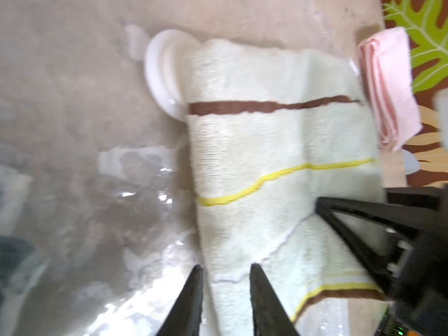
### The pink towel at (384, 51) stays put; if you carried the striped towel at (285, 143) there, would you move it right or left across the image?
right

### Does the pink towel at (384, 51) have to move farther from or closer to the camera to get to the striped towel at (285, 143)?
closer

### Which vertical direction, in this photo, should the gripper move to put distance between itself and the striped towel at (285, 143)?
down

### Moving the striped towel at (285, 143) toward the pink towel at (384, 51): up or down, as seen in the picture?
up

